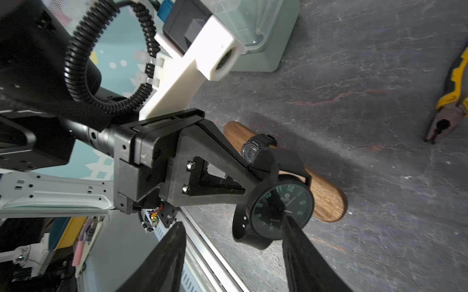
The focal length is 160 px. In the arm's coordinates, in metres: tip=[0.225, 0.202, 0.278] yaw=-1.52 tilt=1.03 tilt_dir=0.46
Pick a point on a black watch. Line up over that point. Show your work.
Black watch: pixel (262, 140)
Where the gripper would land: (312, 229)
Error right in the image ≈ -0.040 m
Error up in the image ≈ 0.135 m
Image right, in the arm's axes = (cos(yaw), sin(yaw)) = (cos(-1.52), sin(-1.52)) = (0.051, -0.999)
Image up, in the arm's axes = (-sin(yaw), cos(yaw)) = (0.999, 0.051)
Move = error right * image right + error up * image up = -0.040 * (0.051, -0.999) + 0.135 * (0.999, 0.051) = (0.133, 0.047) m
Target = tip + move = (0.225, 0.202) + (0.133, 0.047) = (0.358, 0.249) m
Length of the move = sqrt(0.133^2 + 0.047^2) = 0.141 m
Already lined up (within 0.02 m)? 0.141 >= 0.02, so no
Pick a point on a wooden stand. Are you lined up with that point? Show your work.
Wooden stand: pixel (329, 196)
Where the gripper would land: (312, 229)
Error right in the image ≈ 0.043 m
Error up in the image ≈ 0.040 m
Image right, in the arm's axes = (cos(yaw), sin(yaw)) = (cos(-1.52), sin(-1.52)) = (0.051, -0.999)
Image up, in the arm's axes = (-sin(yaw), cos(yaw)) = (0.999, 0.051)
Move = error right * image right + error up * image up = 0.043 * (0.051, -0.999) + 0.040 * (0.999, 0.051) = (0.042, -0.041) m
Target = tip + move = (0.225, 0.202) + (0.042, -0.041) = (0.267, 0.161) m
Length of the move = sqrt(0.042^2 + (-0.041)^2) = 0.059 m
Lined up (within 0.02 m)? 0.059 >= 0.02, so no
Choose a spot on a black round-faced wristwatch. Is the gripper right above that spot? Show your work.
Black round-faced wristwatch: pixel (281, 197)
Where the gripper would land: (312, 229)
Error right in the image ≈ 0.028 m, ignoring height (the point only appears left of the landing spot because of the viewpoint)
Error up in the image ≈ 0.020 m
Image right, in the arm's axes = (cos(yaw), sin(yaw)) = (cos(-1.52), sin(-1.52)) = (0.051, -0.999)
Image up, in the arm's axes = (-sin(yaw), cos(yaw)) = (0.999, 0.051)
Move = error right * image right + error up * image up = 0.028 * (0.051, -0.999) + 0.020 * (0.999, 0.051) = (0.021, -0.027) m
Target = tip + move = (0.225, 0.202) + (0.021, -0.027) = (0.246, 0.175) m
Length of the move = sqrt(0.021^2 + (-0.027)^2) = 0.034 m
Lined up (within 0.02 m)? 0.034 >= 0.02, so no
